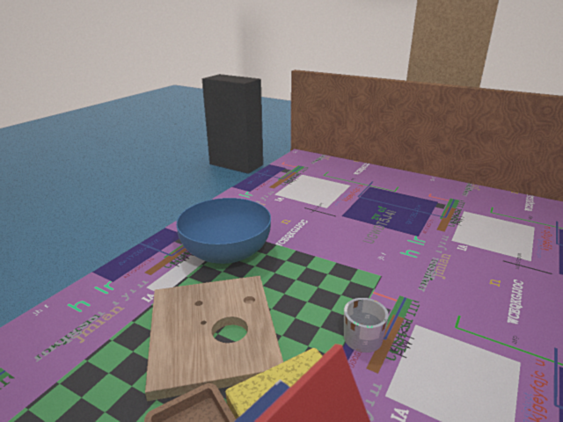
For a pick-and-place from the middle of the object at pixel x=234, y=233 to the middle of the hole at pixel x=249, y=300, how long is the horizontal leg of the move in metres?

Roughly 0.14 metres.

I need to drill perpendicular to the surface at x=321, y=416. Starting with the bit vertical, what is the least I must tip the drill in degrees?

Roughly 62°.

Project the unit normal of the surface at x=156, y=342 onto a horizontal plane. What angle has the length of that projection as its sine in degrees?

Roughly 0°.

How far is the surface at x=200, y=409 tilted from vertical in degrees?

Roughly 90°.

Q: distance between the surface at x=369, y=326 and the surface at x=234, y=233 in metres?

Roughly 0.31 metres.

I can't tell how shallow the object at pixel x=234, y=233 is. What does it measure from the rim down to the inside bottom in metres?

Roughly 0.06 metres.

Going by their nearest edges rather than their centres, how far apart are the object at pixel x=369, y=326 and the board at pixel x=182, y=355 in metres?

Roughly 0.08 metres.

